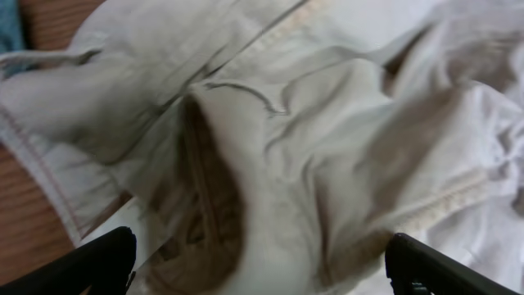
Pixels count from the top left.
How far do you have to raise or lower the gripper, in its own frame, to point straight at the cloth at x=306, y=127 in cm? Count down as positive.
-1.4
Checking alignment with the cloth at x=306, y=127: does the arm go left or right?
right
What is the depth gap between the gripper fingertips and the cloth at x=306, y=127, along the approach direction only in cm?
7.6
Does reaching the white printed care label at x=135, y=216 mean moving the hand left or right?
left
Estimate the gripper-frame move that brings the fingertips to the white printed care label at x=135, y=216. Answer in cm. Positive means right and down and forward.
[-7.6, 3.4, 5.3]
